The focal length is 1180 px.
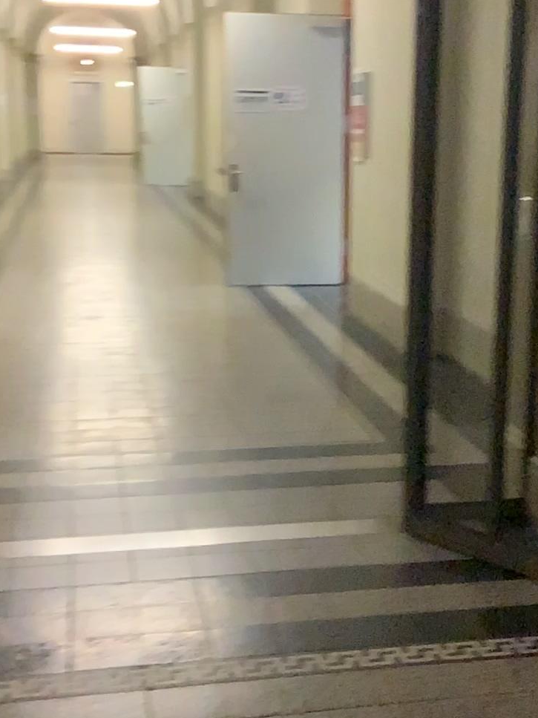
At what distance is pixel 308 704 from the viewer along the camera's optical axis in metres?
3.12

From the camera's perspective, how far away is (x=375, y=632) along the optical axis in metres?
3.54

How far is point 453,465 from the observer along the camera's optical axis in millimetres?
4390

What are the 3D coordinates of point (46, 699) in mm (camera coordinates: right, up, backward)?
(-577, -885, -3160)

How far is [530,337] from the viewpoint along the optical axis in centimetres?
441

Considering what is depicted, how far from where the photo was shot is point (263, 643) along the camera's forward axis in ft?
11.4

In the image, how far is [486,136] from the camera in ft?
15.7

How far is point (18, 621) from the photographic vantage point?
143 inches

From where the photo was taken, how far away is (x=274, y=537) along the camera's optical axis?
432 centimetres

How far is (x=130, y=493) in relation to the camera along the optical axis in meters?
4.73
